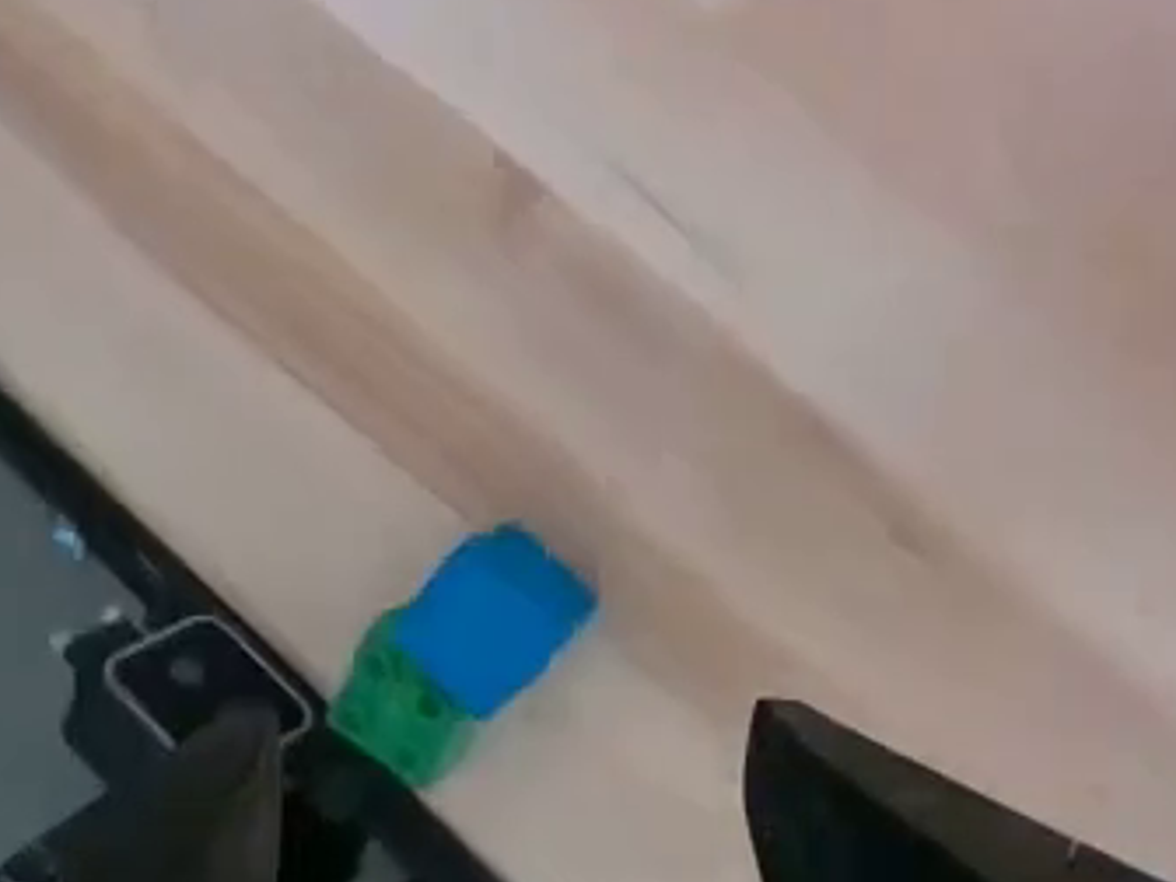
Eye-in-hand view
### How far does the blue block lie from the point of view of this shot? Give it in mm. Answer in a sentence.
Along the camera's viewing axis, the blue block is 251 mm out.

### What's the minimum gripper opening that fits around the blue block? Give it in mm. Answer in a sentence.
The span of the blue block from edge to edge is 39 mm.

